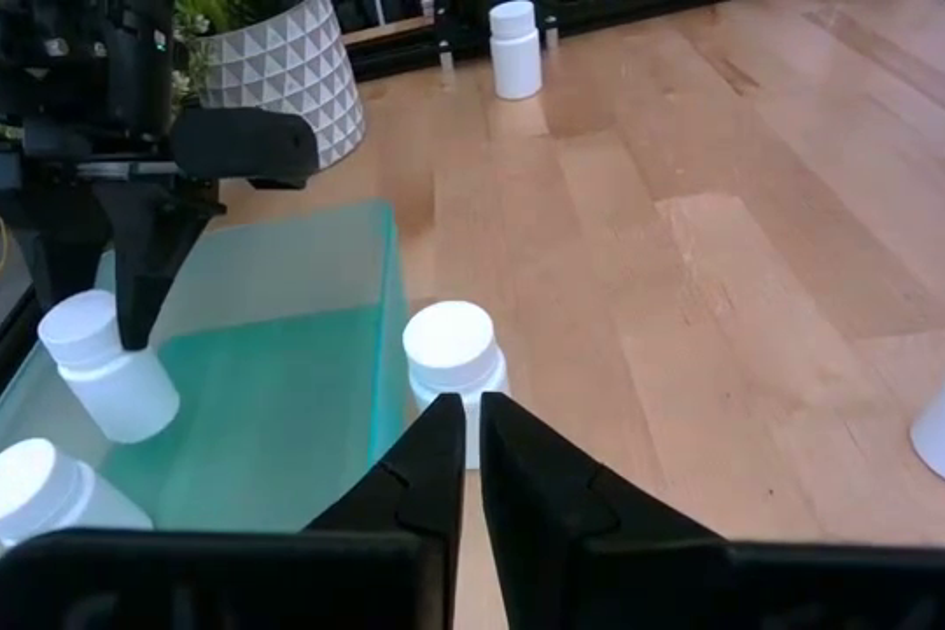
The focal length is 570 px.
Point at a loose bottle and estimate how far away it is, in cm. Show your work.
Position in the image: (452, 350)
Endpoints: (418, 400), (506, 368)
Size in pixels = sqrt((506 - 418)^2 + (400 - 368)^2) = 94 px
Physical size ≈ 3.9 cm
Distance = focal length * physical size / size in pixels = 570 * 3.9 / 94 = 23.6 cm
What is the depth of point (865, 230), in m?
0.304
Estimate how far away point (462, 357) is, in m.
0.218
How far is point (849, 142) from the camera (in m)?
0.358
